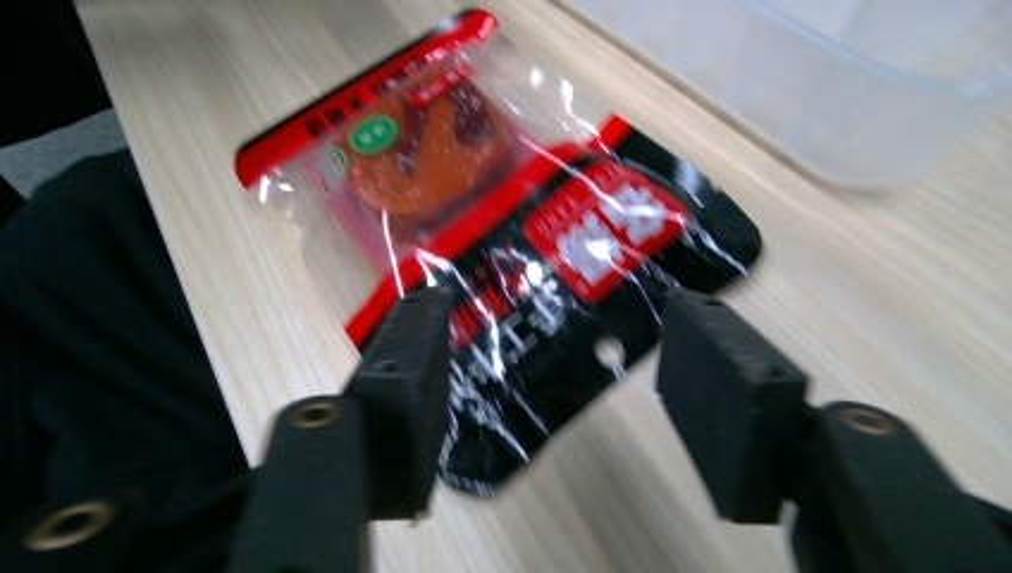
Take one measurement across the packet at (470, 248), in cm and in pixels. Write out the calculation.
Actual span ≈ 11.7 cm
Opposite edges: (349, 331), (640, 134)
Apparent span = √((640 - 349)² + (331 - 134)²) = 351 px
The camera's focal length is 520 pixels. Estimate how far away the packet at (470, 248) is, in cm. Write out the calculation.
Depth = focal length × actual span / apparent span = 520 × 11.7 / 351 = 17.3 cm
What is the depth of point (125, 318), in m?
0.257
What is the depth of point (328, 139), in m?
0.191
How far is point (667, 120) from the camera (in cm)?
18.9
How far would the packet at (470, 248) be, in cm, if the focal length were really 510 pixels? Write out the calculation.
Depth = focal length × actual span / apparent span = 510 × 11.7 / 351 = 17.0 cm
